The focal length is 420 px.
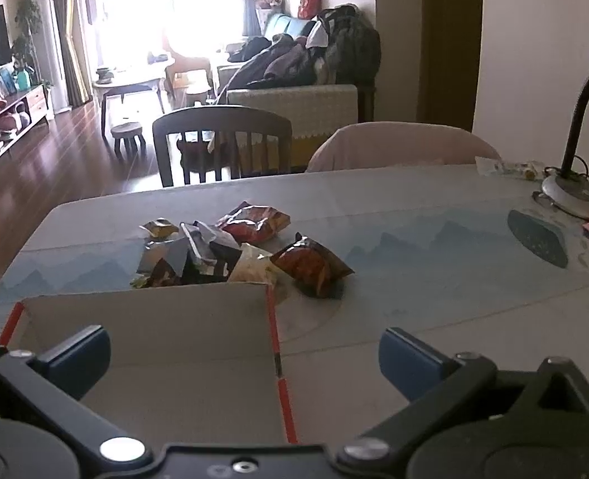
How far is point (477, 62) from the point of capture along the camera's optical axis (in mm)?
2283

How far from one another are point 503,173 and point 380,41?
1.580m

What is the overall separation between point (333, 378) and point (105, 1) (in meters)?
5.202

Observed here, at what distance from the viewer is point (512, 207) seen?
759 mm

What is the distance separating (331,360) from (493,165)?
2.304 feet

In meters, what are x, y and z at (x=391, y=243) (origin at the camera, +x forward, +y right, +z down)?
(0.661, 0.157, 0.007)

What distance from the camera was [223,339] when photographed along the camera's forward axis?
441 millimetres

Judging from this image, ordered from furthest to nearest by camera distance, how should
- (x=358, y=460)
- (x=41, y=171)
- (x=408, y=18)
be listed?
(x=41, y=171) > (x=408, y=18) > (x=358, y=460)

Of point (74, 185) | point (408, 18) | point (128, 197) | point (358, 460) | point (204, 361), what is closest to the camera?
point (358, 460)

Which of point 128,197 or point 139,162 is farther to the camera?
point 139,162

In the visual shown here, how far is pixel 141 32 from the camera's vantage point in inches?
169.53

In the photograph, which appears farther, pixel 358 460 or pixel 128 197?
pixel 128 197

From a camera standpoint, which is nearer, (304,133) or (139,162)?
(304,133)

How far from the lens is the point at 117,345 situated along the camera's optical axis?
0.425 metres

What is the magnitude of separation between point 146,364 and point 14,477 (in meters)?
0.438

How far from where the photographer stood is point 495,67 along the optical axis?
1213 millimetres

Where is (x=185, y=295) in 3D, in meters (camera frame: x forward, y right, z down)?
(0.405, -0.109, 0.056)

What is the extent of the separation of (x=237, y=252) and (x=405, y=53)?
2090mm

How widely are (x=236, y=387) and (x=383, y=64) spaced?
2.229 metres

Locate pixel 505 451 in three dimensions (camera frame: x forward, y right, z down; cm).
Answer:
(5.4, 3.5, 3.4)

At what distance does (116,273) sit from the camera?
1.946 ft

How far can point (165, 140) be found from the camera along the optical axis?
125.3 centimetres

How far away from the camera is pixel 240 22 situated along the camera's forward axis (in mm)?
4507
